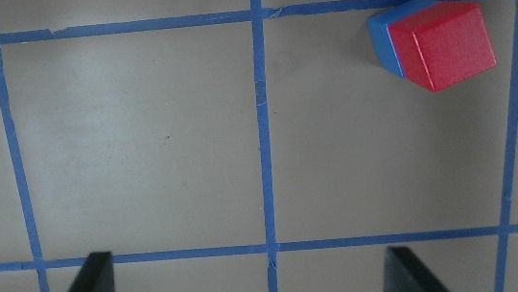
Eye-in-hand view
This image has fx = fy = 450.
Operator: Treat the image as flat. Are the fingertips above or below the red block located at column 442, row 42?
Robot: Below.
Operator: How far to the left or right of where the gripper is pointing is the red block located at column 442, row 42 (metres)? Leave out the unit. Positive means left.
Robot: -0.151
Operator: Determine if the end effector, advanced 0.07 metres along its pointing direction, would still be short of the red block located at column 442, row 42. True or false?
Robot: True.
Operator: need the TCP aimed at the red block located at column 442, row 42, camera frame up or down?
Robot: up
